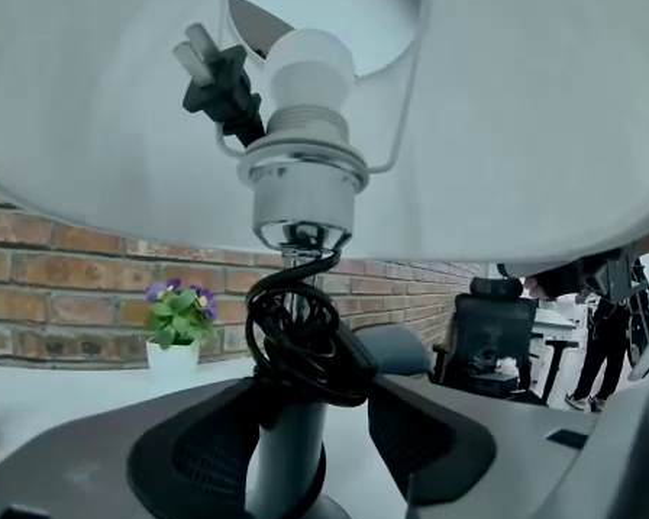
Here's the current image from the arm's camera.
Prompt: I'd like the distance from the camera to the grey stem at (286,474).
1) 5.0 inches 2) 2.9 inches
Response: 2) 2.9 inches

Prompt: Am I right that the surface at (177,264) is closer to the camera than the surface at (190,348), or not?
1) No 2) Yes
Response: 1) No

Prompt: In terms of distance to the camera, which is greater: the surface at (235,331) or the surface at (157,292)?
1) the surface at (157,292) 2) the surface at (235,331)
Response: 2) the surface at (235,331)

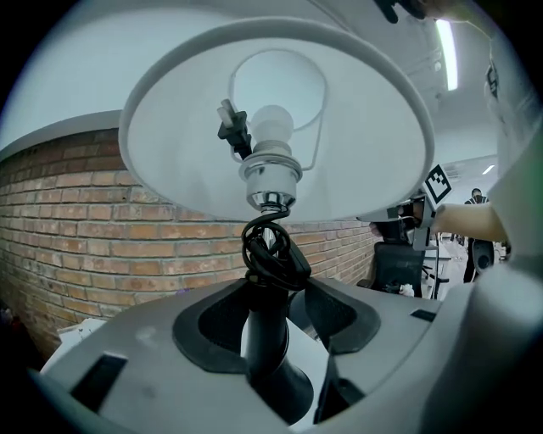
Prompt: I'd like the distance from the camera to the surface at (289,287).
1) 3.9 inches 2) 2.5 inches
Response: 1) 3.9 inches

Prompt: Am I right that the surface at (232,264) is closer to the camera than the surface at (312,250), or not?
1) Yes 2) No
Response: 1) Yes

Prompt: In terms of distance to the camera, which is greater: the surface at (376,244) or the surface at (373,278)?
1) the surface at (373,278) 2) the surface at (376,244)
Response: 2) the surface at (376,244)

